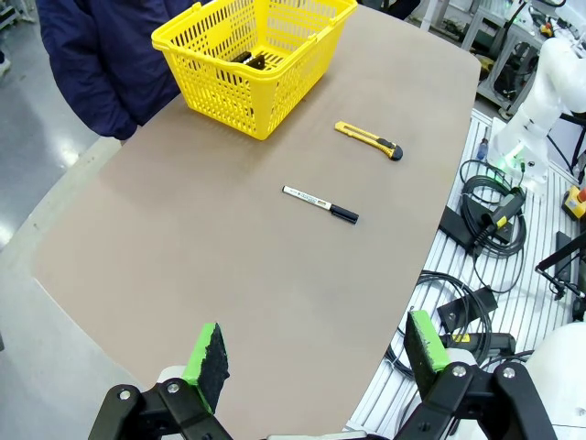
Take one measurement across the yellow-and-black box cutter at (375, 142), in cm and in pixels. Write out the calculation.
True size ≈ 14.4 cm
Endpoints: (337, 122), (401, 156)
Size in the image = √((401 − 337)² + (156 − 122)²) = 72 px
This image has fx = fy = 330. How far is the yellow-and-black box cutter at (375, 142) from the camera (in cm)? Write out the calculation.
Depth = focal length × true size ÷ size in the image = 330 × 14.4 ÷ 72 = 66.0 cm
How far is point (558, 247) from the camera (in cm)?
71.2
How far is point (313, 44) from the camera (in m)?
0.484
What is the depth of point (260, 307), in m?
0.474
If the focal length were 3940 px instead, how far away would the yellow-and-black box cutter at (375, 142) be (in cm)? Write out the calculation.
Depth = focal length × true size ÷ size in the image = 3940 × 14.4 ÷ 72 = 788.0 cm
